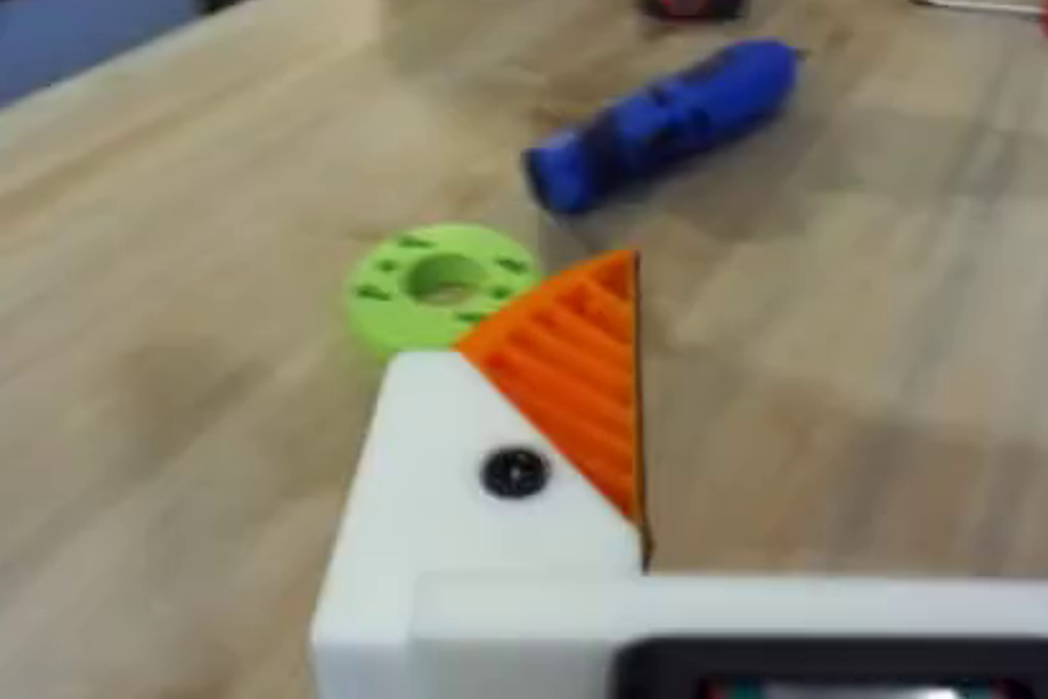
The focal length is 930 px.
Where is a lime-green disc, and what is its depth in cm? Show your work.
Pixel: (442, 276)
Endpoints: (358, 336), (498, 234)
Size in the image = sqrt((498 - 358)^2 + (336 - 234)^2) = 173 px
Physical size ≈ 8.3 cm
Depth = focal length * physical size / size in the image = 930 * 8.3 / 173 = 44.6 cm
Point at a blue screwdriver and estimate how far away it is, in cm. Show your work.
Pixel: (712, 100)
Endpoints: (648, 84), (684, 160)
Size in the image = sqrt((684 - 648)^2 + (160 - 84)^2) = 84 px
Physical size ≈ 4.7 cm
Depth = focal length * physical size / size in the image = 930 * 4.7 / 84 = 52.0 cm
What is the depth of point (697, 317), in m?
0.435
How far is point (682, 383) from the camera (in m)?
0.402
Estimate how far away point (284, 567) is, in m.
0.328
